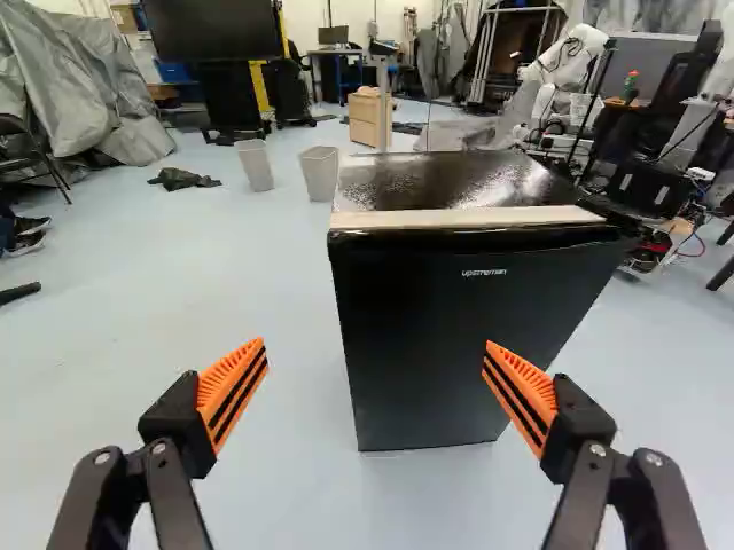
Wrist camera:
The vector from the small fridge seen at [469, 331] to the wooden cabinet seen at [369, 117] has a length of 337.9 cm.
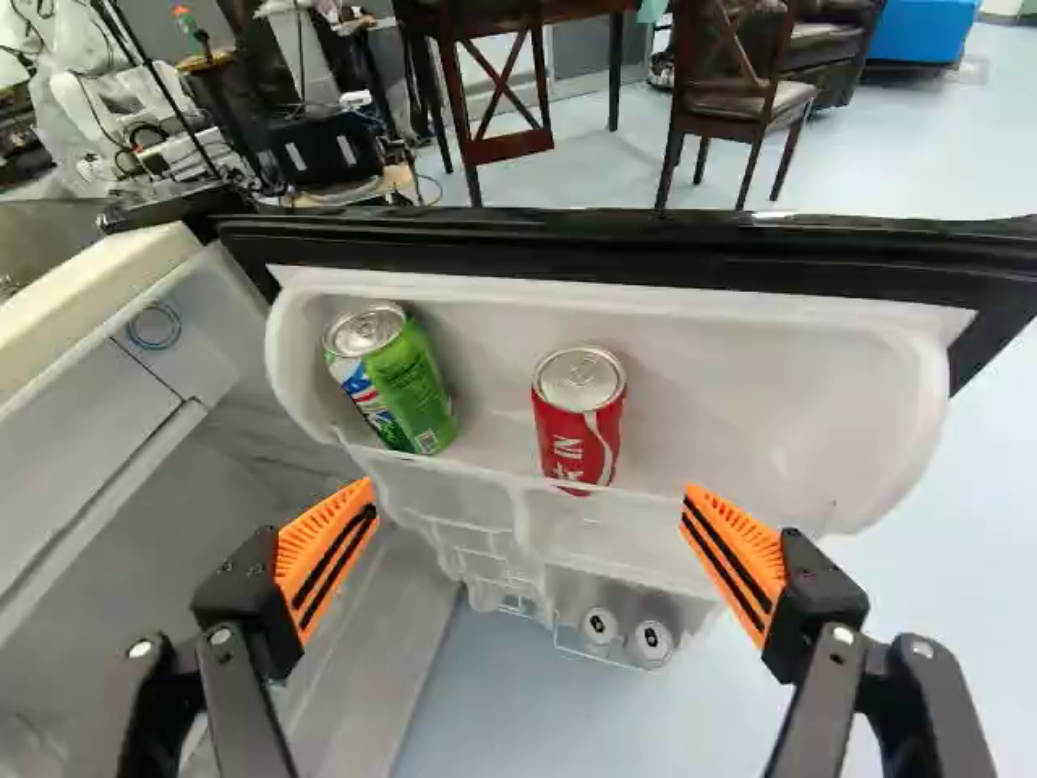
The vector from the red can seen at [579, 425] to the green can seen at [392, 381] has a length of 12.1 cm.
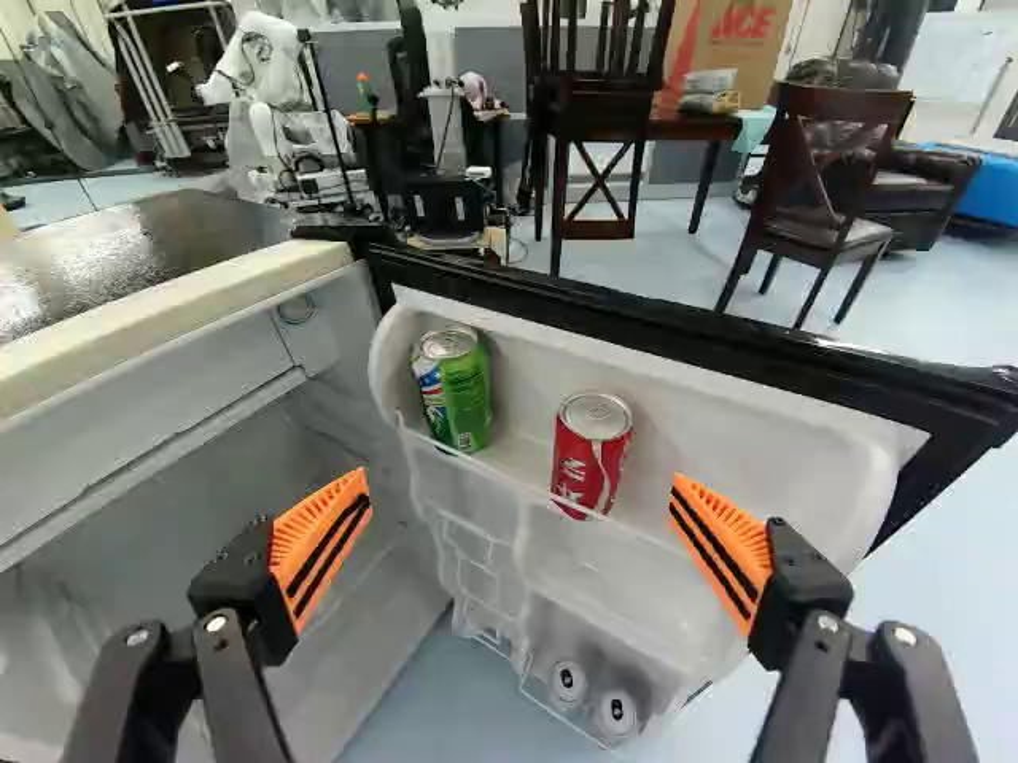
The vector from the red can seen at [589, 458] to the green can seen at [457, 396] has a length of 12.4 cm.
